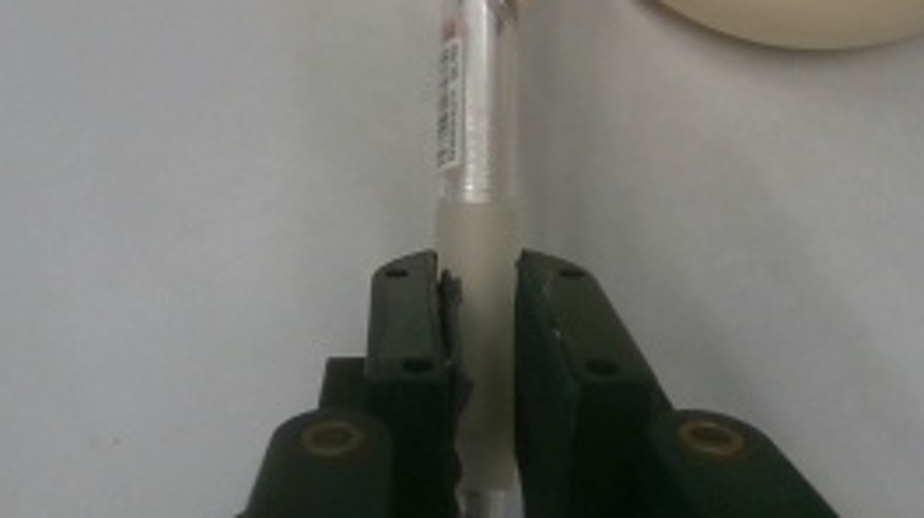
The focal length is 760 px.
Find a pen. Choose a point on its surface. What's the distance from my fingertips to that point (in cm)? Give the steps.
Where the fingertips would meet: pixel (461, 323), depth: about 11.2 cm
Pen: pixel (477, 236), depth: about 9.4 cm
Ahead = object depth - fingertip depth = 9.4 - 11.2 = -1.8 cm
Right of the fingertips: about 0.1 cm
Down from the fingertips: about -1.2 cm
Straight-line distance = sqrt(ahead^2 + right^2 + down^2) = sqrt((-1.8)^2 + 0.1^2 + (-1.2)^2) = 2.2 cm
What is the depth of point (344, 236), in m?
0.15
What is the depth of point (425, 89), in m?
0.16
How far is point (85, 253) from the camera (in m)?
0.15
